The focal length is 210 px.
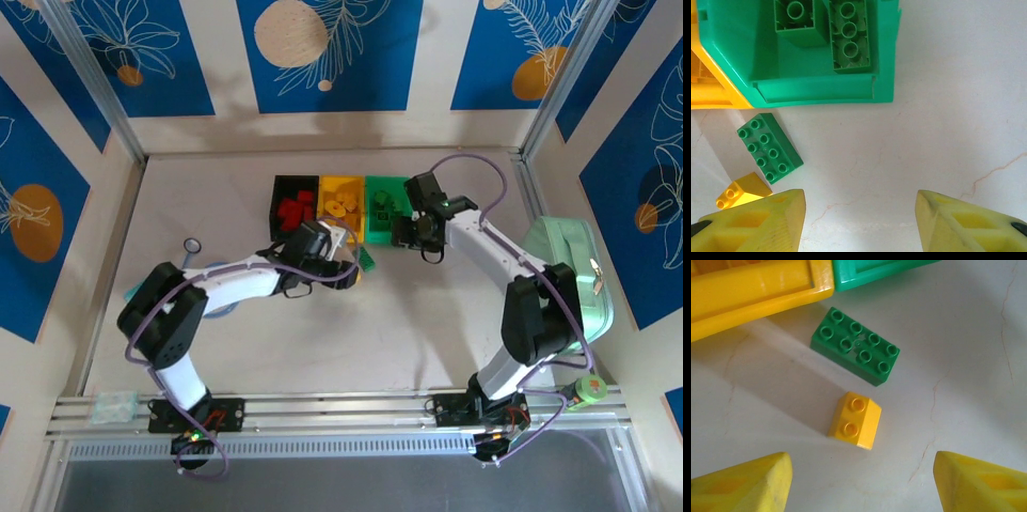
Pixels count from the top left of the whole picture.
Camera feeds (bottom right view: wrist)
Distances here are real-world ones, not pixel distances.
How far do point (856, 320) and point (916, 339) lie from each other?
61 millimetres

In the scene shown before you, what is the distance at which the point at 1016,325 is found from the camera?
0.245m

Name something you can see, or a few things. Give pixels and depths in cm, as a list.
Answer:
- yellow bin [748,289]: 11.8 cm
- small yellow brick [855,420]: 13.2 cm
- green bin [874,270]: 15.5 cm

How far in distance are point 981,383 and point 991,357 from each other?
0.116ft

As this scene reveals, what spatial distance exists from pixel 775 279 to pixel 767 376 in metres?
0.065

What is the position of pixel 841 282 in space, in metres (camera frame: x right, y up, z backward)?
(-0.012, 0.072, -0.143)

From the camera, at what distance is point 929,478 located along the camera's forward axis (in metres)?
0.170

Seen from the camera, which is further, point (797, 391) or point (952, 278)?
point (952, 278)

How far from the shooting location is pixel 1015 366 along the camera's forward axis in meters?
0.229

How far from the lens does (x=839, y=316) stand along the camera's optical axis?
15.3 centimetres

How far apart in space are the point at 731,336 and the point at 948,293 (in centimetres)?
21.3

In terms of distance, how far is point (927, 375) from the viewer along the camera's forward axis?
7.51 inches

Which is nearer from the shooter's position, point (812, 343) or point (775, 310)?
point (775, 310)

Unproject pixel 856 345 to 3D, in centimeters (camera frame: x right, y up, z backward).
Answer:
(-0.2, 3.0, -15.4)

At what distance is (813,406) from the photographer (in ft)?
0.506

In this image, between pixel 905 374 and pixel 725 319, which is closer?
pixel 725 319

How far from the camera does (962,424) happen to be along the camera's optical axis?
192 mm

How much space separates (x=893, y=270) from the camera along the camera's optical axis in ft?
0.545
